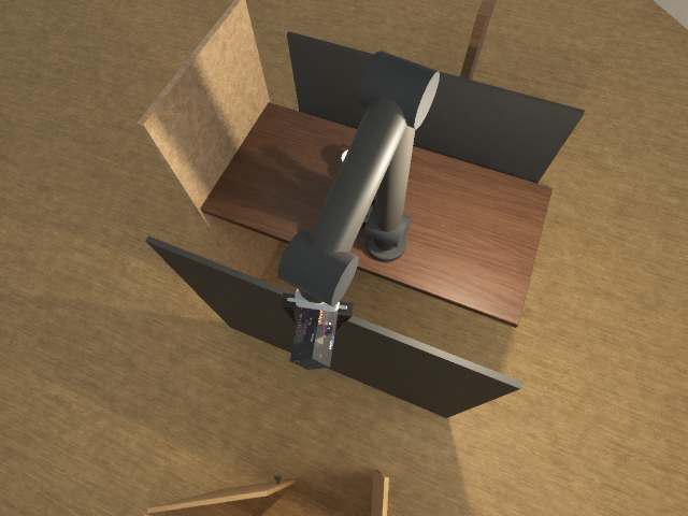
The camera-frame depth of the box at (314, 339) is 99cm.
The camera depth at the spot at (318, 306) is 91cm.
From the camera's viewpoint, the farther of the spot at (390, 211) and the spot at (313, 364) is the spot at (390, 211).
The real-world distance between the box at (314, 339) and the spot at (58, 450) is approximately 182cm.
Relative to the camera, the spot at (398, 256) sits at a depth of 142cm.
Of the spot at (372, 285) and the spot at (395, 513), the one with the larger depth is the spot at (372, 285).
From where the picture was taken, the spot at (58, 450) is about 203cm away.
